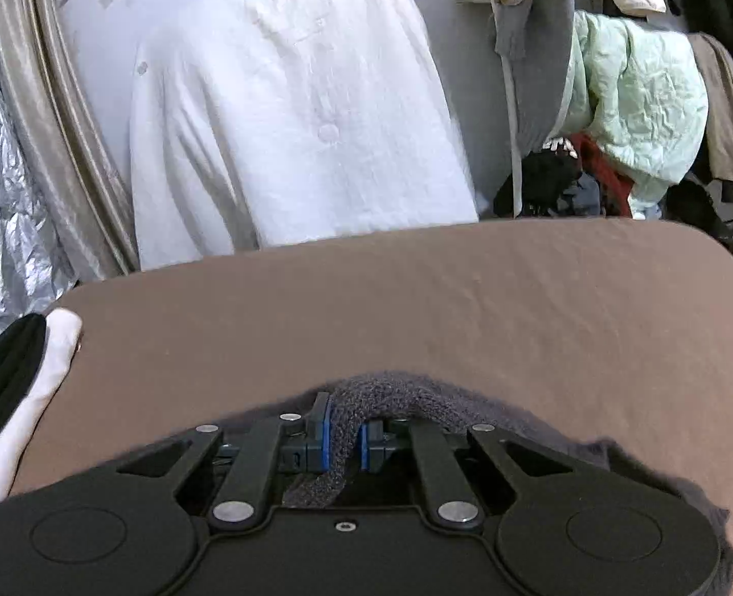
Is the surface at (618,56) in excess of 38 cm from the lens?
Yes
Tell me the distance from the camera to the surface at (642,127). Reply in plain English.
Roughly 63.1 cm from the viewpoint.
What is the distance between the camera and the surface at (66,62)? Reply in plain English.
Roughly 70.5 cm from the viewpoint.
